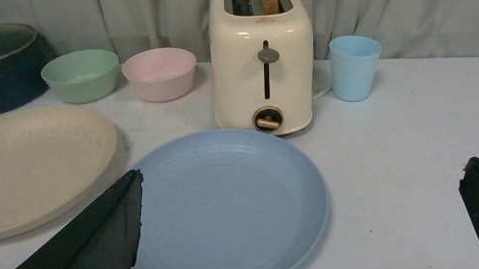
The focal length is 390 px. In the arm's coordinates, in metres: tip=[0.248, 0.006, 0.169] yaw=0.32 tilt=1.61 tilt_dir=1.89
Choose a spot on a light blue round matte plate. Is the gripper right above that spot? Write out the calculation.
Light blue round matte plate: pixel (226, 212)
Where the gripper would land: below the picture
Error right in the picture ≈ -0.048 m
Error up in the picture ≈ 0.228 m
Picture right, in the arm's axes = (cos(yaw), sin(yaw)) = (cos(0.32), sin(0.32)) = (0.949, 0.315)
Picture up, in the arm's axes = (-sin(yaw), cos(yaw)) = (-0.315, 0.949)
Move = error right * picture right + error up * picture up = -0.048 * (0.949, 0.315) + 0.228 * (-0.315, 0.949) = (-0.117, 0.201) m
Target = tip + move = (0.248, 0.006) + (-0.117, 0.201) = (0.131, 0.207) m
Distance to move = sqrt((-0.117)^2 + 0.201^2) = 0.233 m
Lined up (within 0.02 m)? 0.233 >= 0.02, so no
